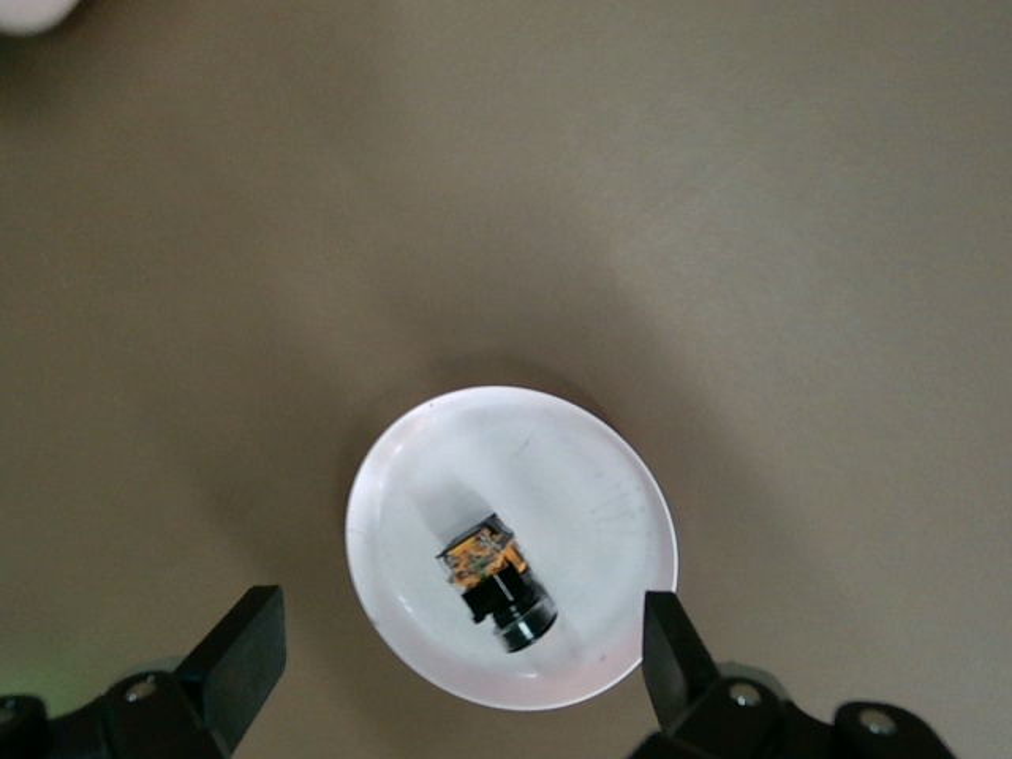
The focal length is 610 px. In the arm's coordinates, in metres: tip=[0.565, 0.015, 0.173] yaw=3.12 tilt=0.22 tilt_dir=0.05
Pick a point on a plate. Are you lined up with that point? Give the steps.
Plate: pixel (587, 475)
Spot straight below the gripper: (557, 449)
Offset right in the picture ≈ 0.016 m
Offset up in the picture ≈ -0.014 m
Picture right, in the arm's axes = (cos(yaw), sin(yaw)) = (cos(3.12), sin(3.12)) = (-1.000, 0.022)
Picture up, in the arm's axes = (-sin(yaw), cos(yaw)) = (-0.022, -1.000)
Move = offset right × picture right + offset up × picture up = 0.016 × (-1.000, 0.022) + (-0.014) × (-0.022, -1.000) = (-0.016, 0.014) m
New position = tip + move = (0.565, 0.015) + (-0.016, 0.014) = (0.549, 0.029) m
Length of the move = √((-0.016)² + 0.014²) = 0.021 m
Lined up (within 0.02 m)? 0.021 ≥ 0.02, so no
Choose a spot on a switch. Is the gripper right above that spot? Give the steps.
Switch: pixel (495, 579)
Spot straight below the gripper: (557, 449)
Offset right in the picture ≈ -0.030 m
Offset up in the picture ≈ -0.066 m
Picture right, in the arm's axes = (cos(yaw), sin(yaw)) = (cos(3.12), sin(3.12)) = (-1.000, 0.022)
Picture up, in the arm's axes = (-sin(yaw), cos(yaw)) = (-0.022, -1.000)
Move = offset right × picture right + offset up × picture up = -0.030 × (-1.000, 0.022) + (-0.066) × (-0.022, -1.000) = (0.031, 0.065) m
New position = tip + move = (0.565, 0.015) + (0.031, 0.065) = (0.596, 0.080) m
Length of the move = √(0.031² + 0.065²) = 0.072 m
Lined up (within 0.02 m)? 0.072 ≥ 0.02, so no
